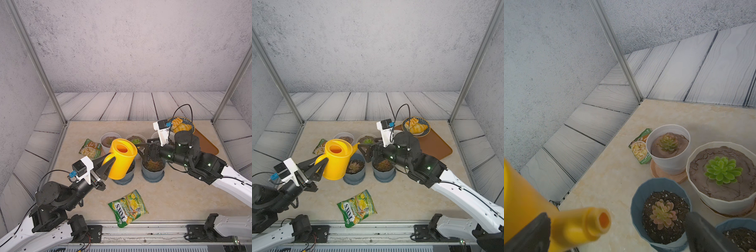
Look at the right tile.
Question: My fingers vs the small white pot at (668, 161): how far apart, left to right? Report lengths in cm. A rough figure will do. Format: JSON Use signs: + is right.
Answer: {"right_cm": 14}

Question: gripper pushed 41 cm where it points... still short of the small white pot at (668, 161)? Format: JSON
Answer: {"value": false}

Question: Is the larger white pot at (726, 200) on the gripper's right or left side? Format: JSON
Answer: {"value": "right"}

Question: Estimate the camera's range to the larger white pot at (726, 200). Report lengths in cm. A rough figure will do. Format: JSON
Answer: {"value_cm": 28}

